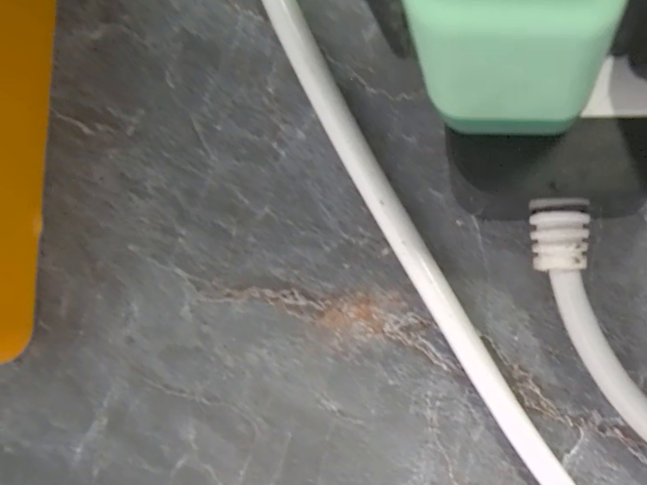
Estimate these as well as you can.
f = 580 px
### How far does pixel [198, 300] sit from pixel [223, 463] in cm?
3.7

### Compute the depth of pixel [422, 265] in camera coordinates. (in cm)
13.6

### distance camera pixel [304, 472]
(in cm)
14.8

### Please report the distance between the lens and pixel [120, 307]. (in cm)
16.0

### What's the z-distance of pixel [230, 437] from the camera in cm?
15.2

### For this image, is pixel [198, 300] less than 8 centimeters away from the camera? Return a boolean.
False

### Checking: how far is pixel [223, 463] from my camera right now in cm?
15.3

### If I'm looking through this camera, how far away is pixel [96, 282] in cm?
16.2

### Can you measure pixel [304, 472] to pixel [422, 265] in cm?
5.7

